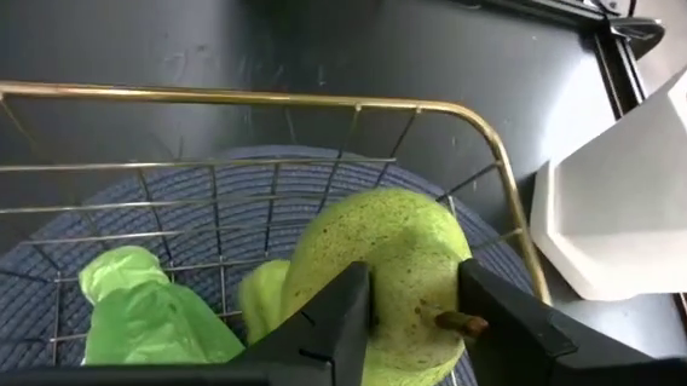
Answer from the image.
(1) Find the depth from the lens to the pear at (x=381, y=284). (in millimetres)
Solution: 99
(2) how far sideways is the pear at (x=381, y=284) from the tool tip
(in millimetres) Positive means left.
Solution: 11
